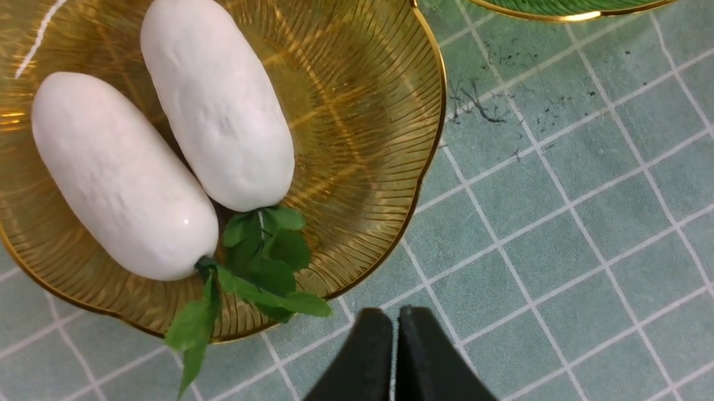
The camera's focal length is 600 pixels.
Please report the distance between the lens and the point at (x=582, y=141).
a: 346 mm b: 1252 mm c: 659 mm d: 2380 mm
a
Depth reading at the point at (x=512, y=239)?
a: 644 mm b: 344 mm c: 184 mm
b
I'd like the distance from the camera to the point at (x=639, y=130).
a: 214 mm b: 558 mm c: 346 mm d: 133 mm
c
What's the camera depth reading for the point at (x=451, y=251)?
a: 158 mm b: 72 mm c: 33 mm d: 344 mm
d
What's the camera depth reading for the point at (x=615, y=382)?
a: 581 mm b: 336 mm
b
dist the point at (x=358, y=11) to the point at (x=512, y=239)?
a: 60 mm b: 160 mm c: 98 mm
b
